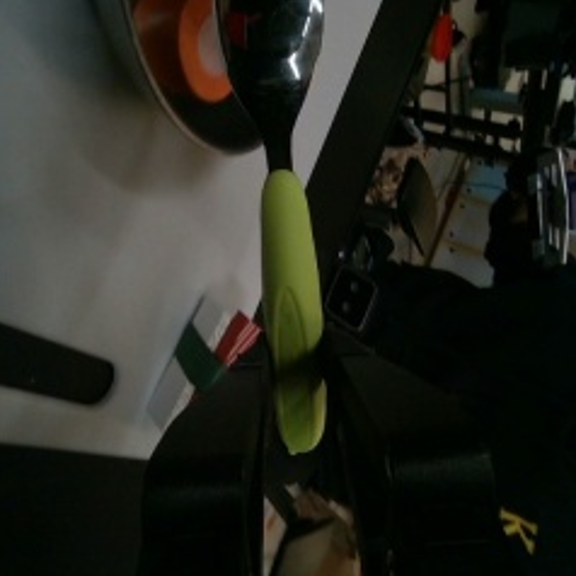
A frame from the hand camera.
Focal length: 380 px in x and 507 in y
Operator: What's the distance from my viewpoint to the spot at (453, 461)?
Robot: Approx. 7.2 centimetres.
Operator: How far from the camera would you say the spot at (487, 499) is?
Robot: Approx. 7.2 centimetres.
Operator: Need depth of the spot at (156, 548) from the camera.
Robot: Approx. 6.9 centimetres.
